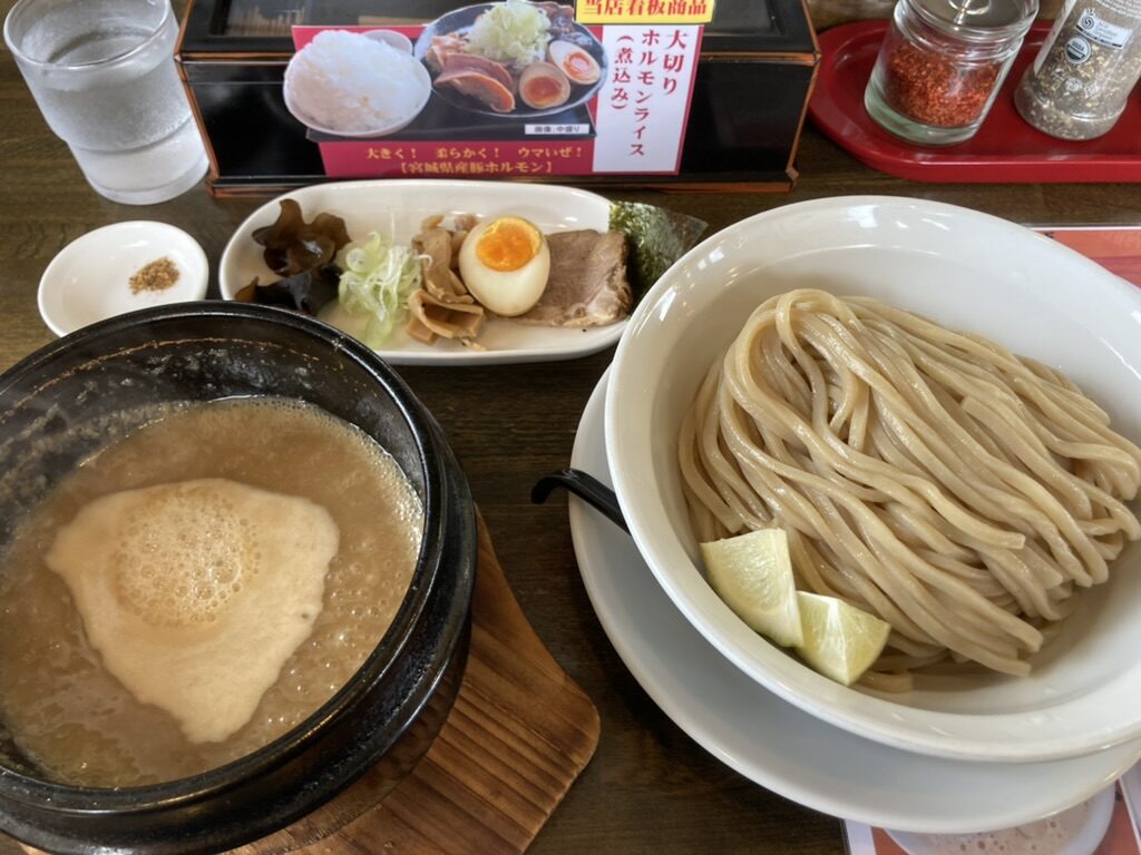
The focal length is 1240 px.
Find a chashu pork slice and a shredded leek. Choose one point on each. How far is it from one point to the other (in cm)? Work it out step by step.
Chashu pork slice: at (584, 281), depth ~ 63.4 cm
Shredded leek: at (377, 284), depth ~ 62.4 cm
Gap in the image plane ~ 10.5 cm
Depth gap = 63.4 - 62.4 = 1.0 cm
Straight-line distance = sqrt(gap in the image plane**2 + depth gap**2) = sqrt(10.5**2 + 1.0**2) = 10.5 cm
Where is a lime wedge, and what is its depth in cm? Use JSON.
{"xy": [757, 581], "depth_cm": 47.0}
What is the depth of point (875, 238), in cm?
53.9
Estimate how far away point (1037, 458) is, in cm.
50.2
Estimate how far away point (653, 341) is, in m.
0.50
